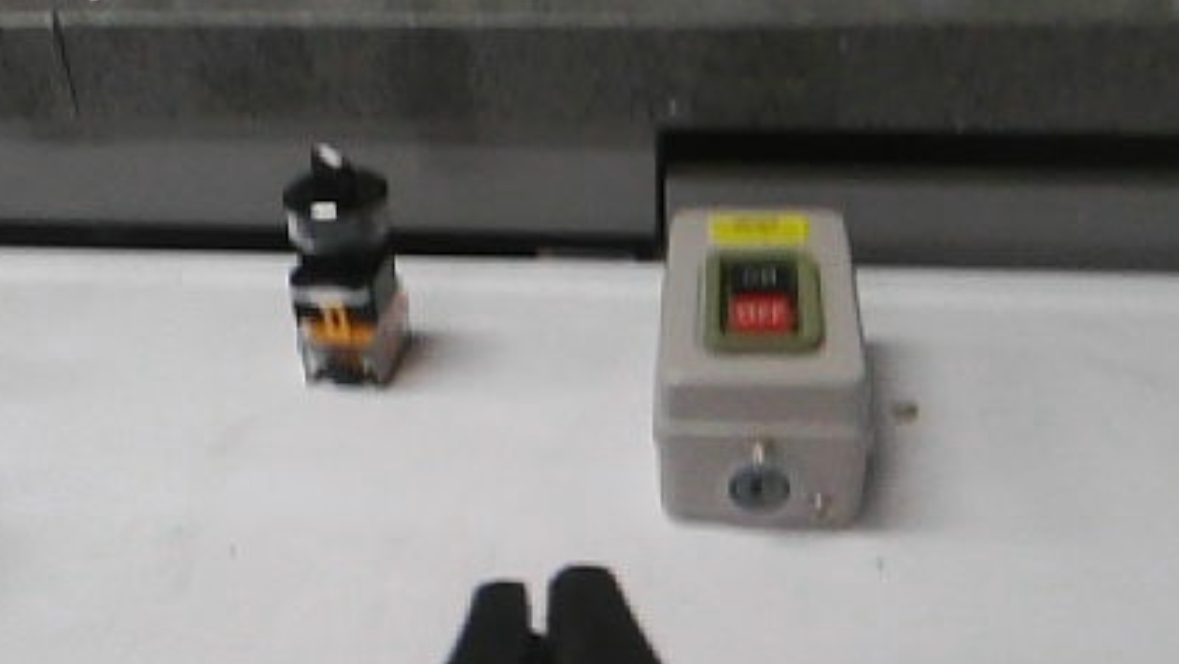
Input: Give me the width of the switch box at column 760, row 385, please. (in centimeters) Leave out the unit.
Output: 6
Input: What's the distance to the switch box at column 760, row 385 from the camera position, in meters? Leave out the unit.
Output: 0.37
